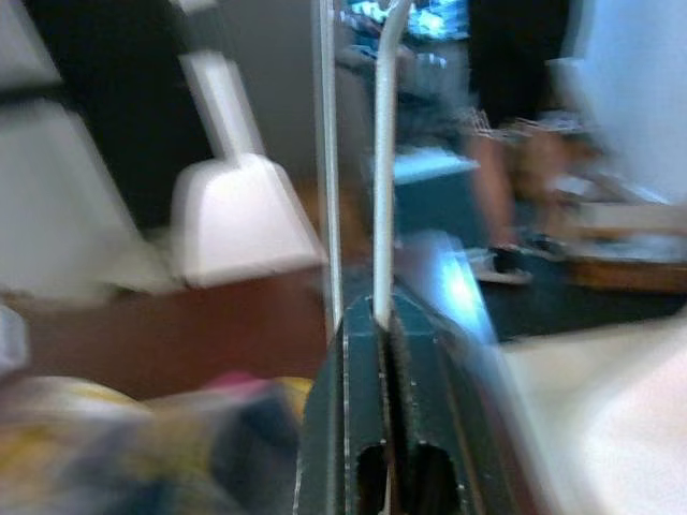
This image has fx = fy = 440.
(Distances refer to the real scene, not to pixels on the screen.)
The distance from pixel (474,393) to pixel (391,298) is 29 mm.
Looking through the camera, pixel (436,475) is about 64 mm away.
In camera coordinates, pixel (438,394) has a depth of 72 mm.
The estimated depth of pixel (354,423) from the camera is 68 mm.
